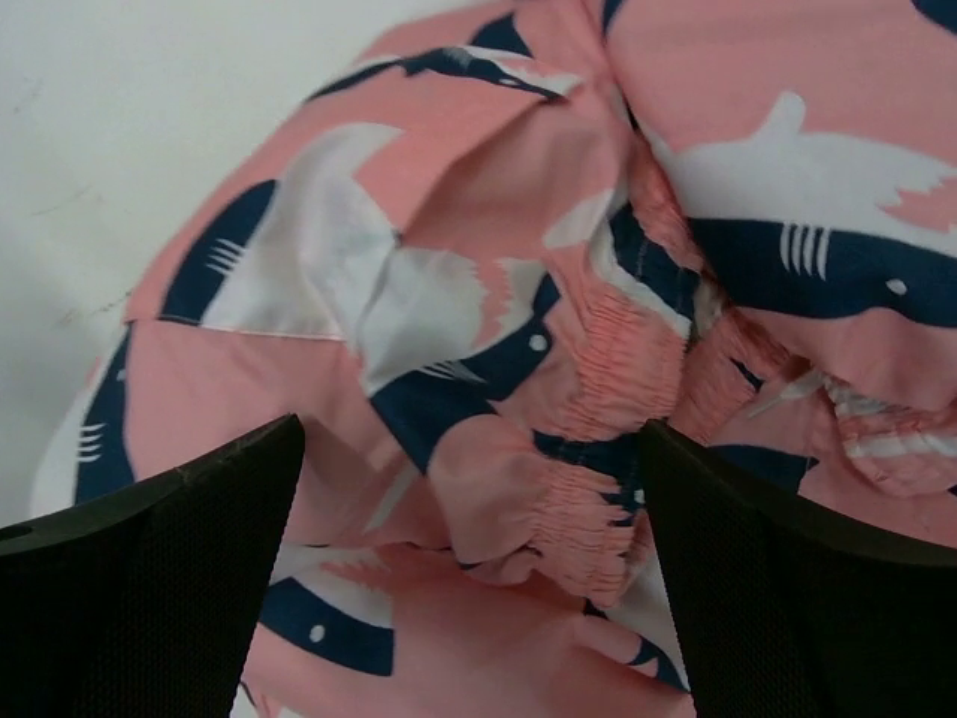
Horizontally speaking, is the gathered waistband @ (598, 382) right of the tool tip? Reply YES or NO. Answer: YES.
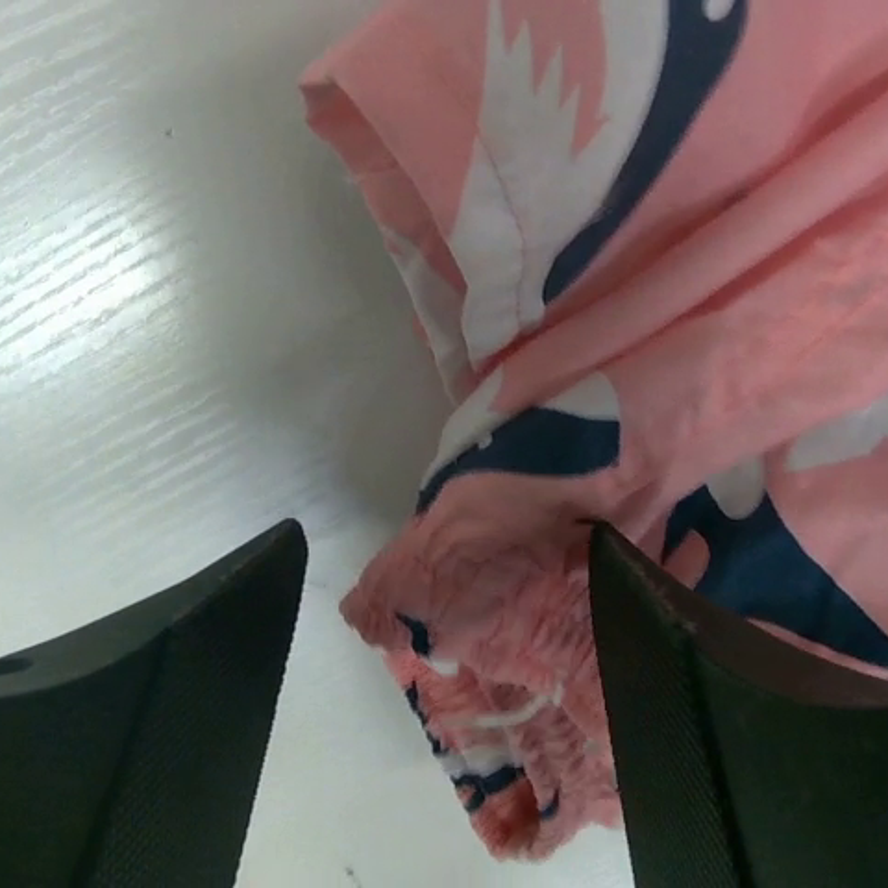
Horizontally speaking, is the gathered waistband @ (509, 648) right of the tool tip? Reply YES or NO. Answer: YES.
